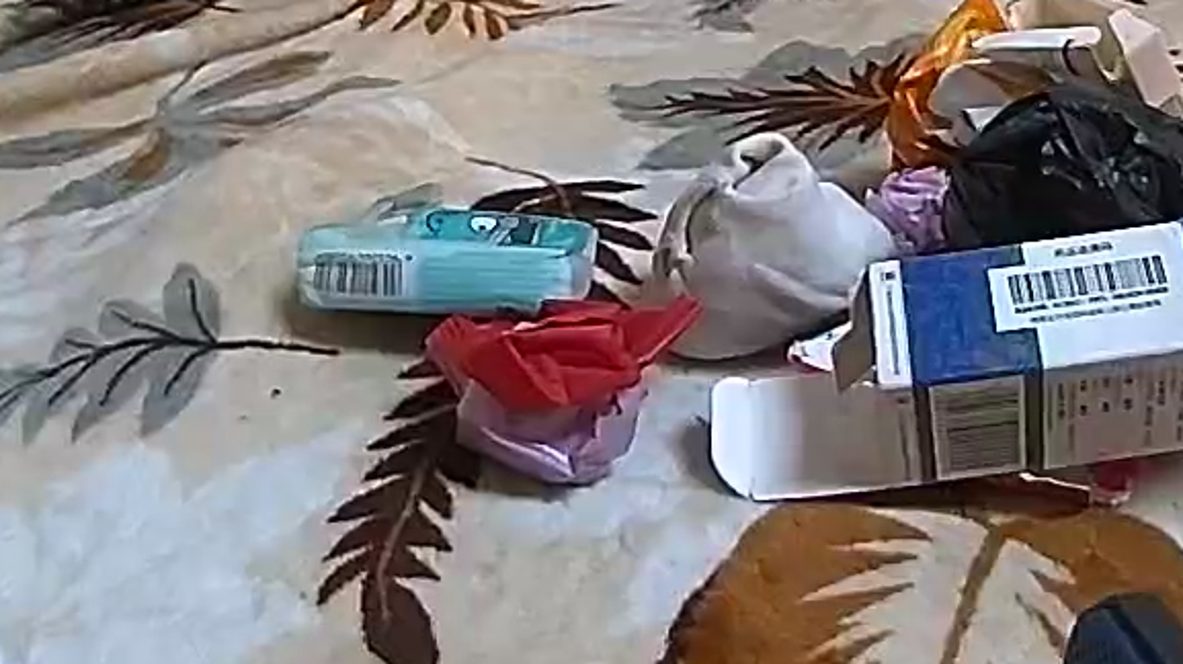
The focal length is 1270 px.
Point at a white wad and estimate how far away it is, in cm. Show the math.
Position in the image: (765, 238)
Opposite edges: (680, 356), (826, 177)
Span in the image = sqrt((826 - 680)^2 + (356 - 177)^2) = 231 px
Actual span ≈ 6.3 cm
Distance = focal length * actual span / span in the image = 1270 * 6.3 / 231 = 34.6 cm
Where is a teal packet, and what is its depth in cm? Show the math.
Position in the image: (445, 265)
Opposite edges: (296, 256), (593, 266)
Span in the image = sqrt((593 - 296)^2 + (266 - 256)^2) = 297 px
Actual span ≈ 8.0 cm
Distance = focal length * actual span / span in the image = 1270 * 8.0 / 297 = 34.2 cm
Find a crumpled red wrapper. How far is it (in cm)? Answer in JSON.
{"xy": [552, 353], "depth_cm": 28.7}
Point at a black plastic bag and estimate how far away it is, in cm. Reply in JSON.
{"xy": [1069, 167], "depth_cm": 28.7}
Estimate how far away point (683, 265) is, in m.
0.33
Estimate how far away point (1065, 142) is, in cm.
29.0
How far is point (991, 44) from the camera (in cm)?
34.6
